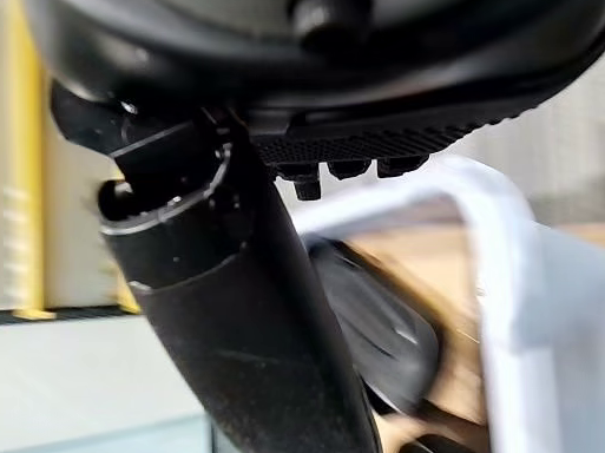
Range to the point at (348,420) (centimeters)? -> Approximately 8.1 centimeters
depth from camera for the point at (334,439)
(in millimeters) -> Approximately 80 millimeters
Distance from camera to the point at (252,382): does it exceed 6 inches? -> Nope
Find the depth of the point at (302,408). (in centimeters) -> Approximately 7.6 centimeters
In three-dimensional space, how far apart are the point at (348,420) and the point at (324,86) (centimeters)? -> Approximately 7.2 centimeters
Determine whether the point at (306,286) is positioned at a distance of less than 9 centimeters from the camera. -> Yep
